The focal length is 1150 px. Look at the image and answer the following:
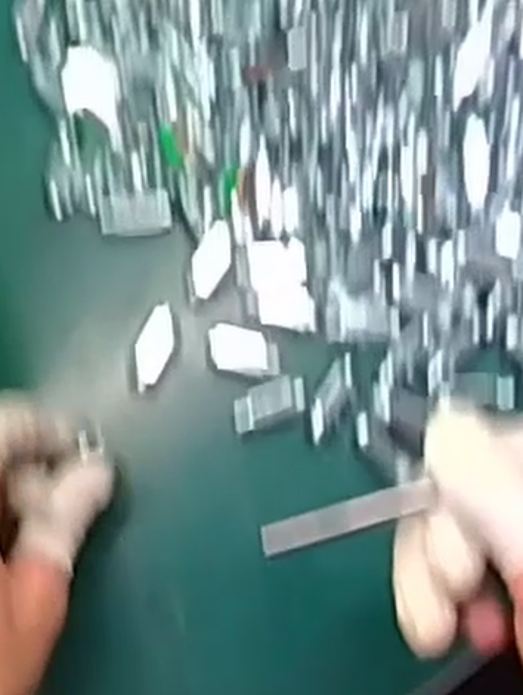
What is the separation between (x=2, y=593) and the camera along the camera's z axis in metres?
0.350

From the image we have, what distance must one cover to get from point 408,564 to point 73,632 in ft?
0.528

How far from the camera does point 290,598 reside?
0.421 meters

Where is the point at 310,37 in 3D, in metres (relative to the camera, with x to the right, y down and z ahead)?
(0.016, -0.107, 0.427)

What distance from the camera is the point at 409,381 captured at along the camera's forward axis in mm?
439

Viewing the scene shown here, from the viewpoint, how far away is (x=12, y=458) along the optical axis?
376 mm

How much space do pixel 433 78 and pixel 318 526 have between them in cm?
18.7

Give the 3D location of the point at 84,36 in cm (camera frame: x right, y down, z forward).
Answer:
(-6.8, -11.7, 45.3)

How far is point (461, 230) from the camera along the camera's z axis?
43.6 cm

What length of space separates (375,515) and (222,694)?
0.460 feet

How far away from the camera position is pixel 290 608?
42.0cm

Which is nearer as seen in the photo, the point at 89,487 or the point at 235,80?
the point at 89,487

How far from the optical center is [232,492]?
0.434 m

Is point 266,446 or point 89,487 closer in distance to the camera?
point 89,487

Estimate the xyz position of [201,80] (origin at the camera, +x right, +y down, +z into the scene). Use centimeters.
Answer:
(-2.3, -9.6, 43.7)

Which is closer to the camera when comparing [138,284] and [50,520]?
[50,520]

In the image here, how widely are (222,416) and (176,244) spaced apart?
0.223ft

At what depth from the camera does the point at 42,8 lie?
18.02 inches

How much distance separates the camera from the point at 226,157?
43.6cm

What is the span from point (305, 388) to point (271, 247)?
0.179ft
